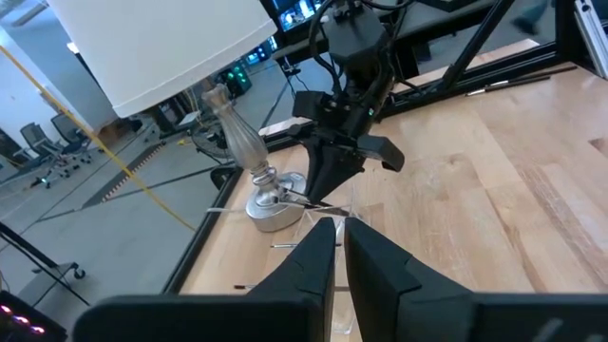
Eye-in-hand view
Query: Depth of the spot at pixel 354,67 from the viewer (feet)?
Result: 1.1 ft
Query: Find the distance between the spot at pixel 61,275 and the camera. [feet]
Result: 8.1 ft
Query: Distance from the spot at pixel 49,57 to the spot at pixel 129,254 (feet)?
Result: 14.9 ft
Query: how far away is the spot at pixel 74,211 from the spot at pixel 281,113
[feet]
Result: 10.2 ft
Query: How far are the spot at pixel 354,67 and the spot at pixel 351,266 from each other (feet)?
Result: 1.0 ft
